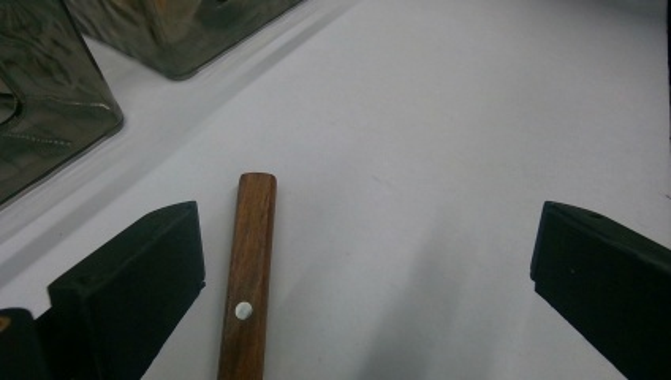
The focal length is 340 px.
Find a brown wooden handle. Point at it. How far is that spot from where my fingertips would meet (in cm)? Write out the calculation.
Where the fingertips would meet: at (366, 210), depth ≈ 11.2 cm
Brown wooden handle: at (242, 336), depth ≈ 11.3 cm
Ahead = object depth - fingertip depth = 11.3 - 11.2 = 0.1 cm
Right of the fingertips ≈ -4.1 cm
Down from the fingertips ≈ 4.2 cm
Total distance = √(ahead² + right² + down²) = √(0.1² + (-4.1)² + 4.2²) = 5.9 cm
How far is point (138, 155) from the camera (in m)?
0.163
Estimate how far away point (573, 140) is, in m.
0.193
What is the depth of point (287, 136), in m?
0.177
